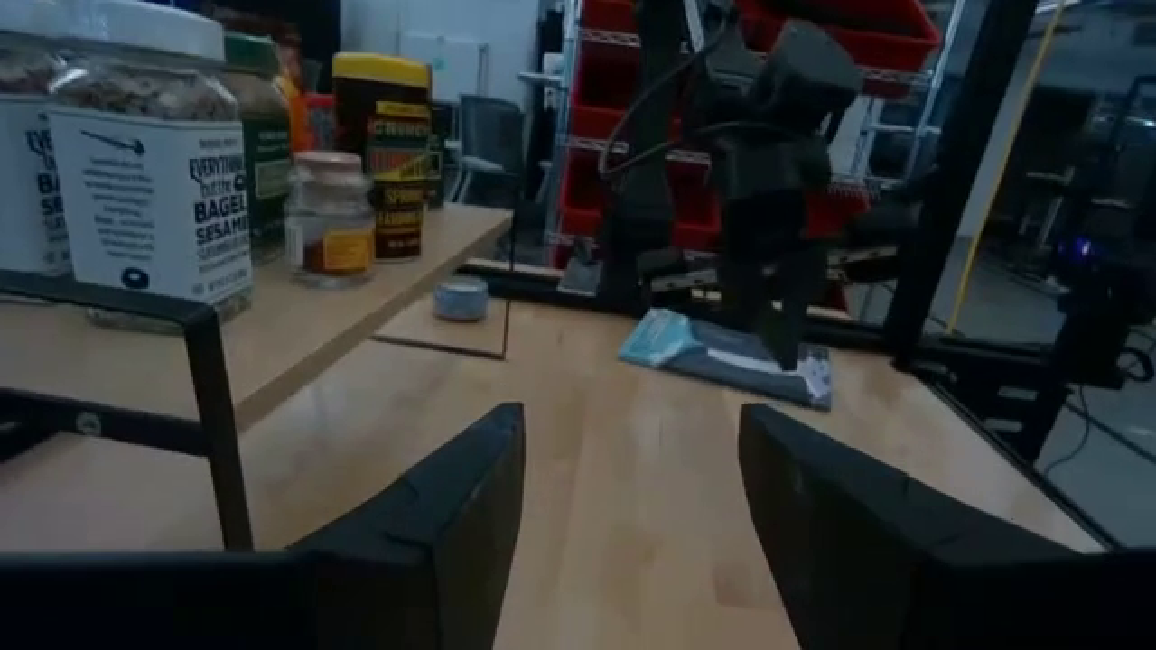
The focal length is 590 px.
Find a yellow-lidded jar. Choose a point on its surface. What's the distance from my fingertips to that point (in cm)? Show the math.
Where the fingertips would meet: at (637, 432), depth ≈ 11.0 cm
Yellow-lidded jar: at (380, 82), depth ≈ 29.4 cm
Ahead = object depth − fingertip depth = 29.4 − 11.0 = 18.4 cm
Right of the fingertips ≈ -11.3 cm
Down from the fingertips ≈ -14.5 cm
Distance = √(ahead² + right² + down²) = √(18.4² + (-11.3)² + (-14.5)²) = 26.0 cm
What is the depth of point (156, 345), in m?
0.198
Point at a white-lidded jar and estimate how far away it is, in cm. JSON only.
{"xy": [141, 109], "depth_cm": 18.2}
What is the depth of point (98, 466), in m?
0.354
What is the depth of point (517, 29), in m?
4.213
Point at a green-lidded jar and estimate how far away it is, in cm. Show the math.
Location: (250, 53)
Edge pixels: (245, 35), (282, 251)
Apparent span = √((282 − 245)² + (251 − 35)²) = 219 px
True span ≈ 10.5 cm
Distance = focal length × true span / apparent span = 590 × 10.5 / 219 = 28.3 cm
